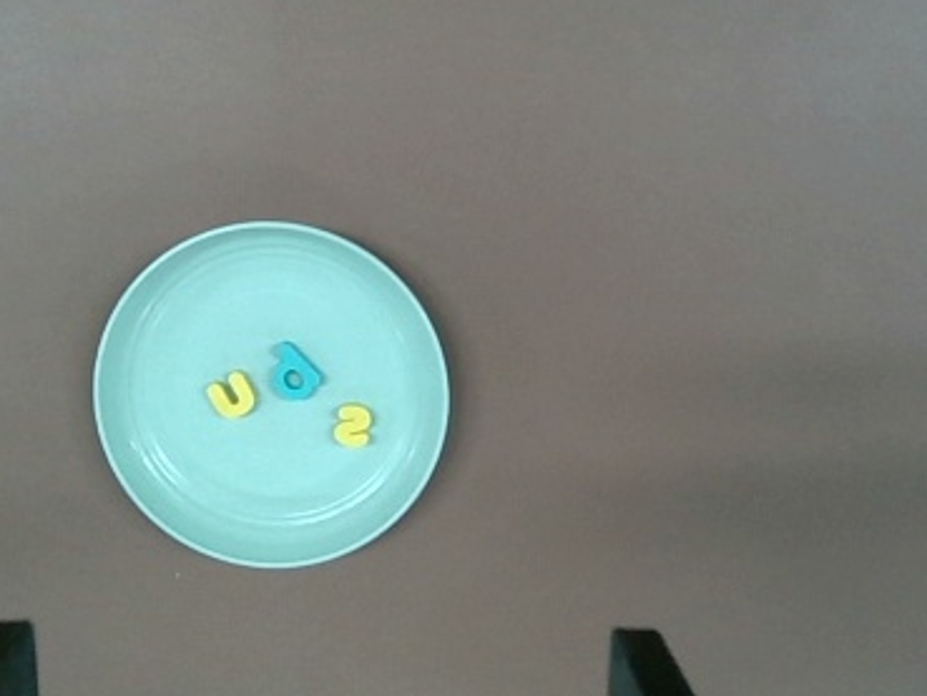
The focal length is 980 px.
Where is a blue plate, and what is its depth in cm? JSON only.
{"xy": [270, 486], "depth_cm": 57.1}
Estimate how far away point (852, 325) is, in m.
0.555
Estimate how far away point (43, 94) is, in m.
0.547
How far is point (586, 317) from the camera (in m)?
0.558
